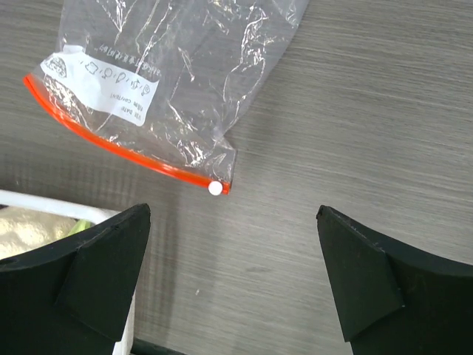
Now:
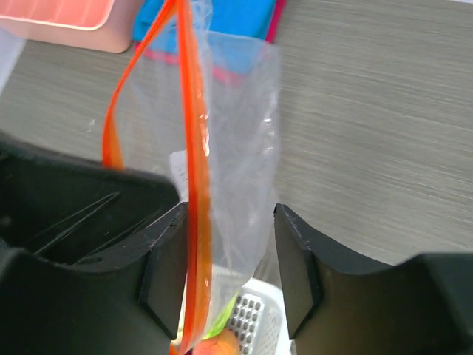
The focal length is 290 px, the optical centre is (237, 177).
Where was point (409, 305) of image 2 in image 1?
on the gripper
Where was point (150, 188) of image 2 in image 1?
moved
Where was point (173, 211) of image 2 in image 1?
on the gripper
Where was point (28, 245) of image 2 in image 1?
moved
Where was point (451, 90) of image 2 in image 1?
out of view
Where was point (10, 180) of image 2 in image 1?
moved
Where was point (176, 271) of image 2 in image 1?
on the gripper
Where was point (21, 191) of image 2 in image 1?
moved
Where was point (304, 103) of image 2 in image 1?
out of view
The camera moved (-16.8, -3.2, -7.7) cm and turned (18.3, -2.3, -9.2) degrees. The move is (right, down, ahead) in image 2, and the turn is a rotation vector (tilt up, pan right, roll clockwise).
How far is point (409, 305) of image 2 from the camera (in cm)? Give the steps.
Same point in image 1: it moves with the camera, so can't triangulate
Estimated depth: about 4.0 cm
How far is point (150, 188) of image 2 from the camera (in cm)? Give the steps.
Same point in image 1: it moved, so can't triangulate
Estimated depth: about 15.1 cm
